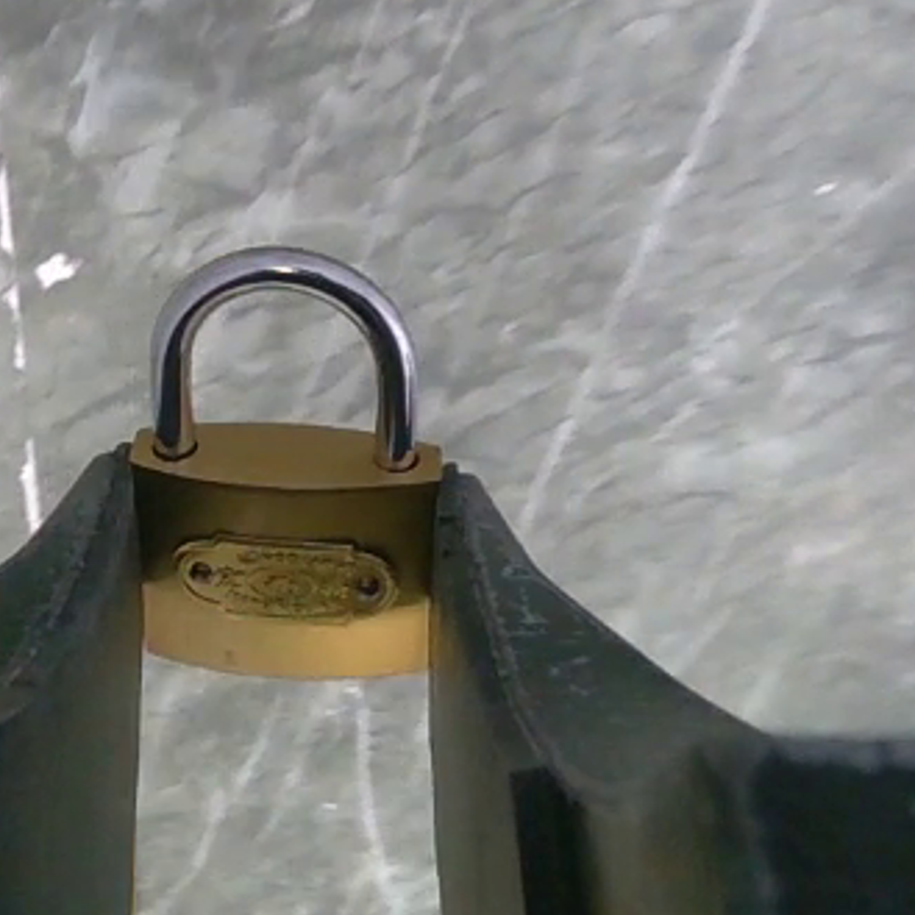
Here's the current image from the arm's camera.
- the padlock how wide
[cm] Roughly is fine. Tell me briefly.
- 4 centimeters or so.
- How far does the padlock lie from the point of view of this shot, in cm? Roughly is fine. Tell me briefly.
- Roughly 14 centimeters.
